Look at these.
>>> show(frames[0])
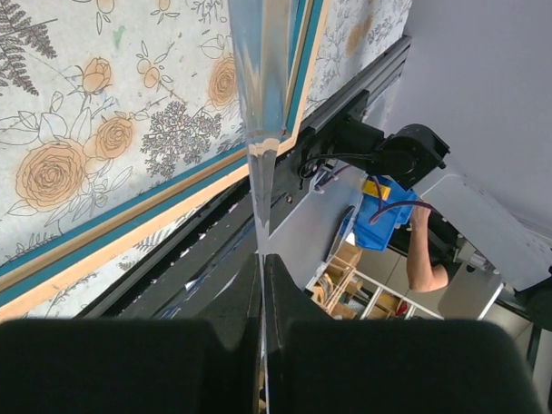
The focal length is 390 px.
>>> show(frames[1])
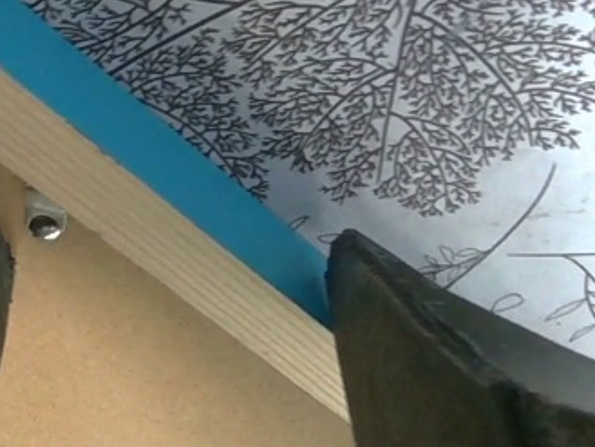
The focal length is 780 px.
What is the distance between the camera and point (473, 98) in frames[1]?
0.141 m
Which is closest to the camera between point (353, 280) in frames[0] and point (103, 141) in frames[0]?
Point (103, 141) in frames[0]
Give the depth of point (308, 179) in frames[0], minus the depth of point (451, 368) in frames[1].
0.472 m
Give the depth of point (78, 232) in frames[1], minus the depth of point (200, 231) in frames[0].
-0.223 m
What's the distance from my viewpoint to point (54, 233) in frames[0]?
0.222 m
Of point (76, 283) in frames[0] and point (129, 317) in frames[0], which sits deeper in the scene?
Point (129, 317) in frames[0]
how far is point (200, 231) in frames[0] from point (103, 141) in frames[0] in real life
0.162 m
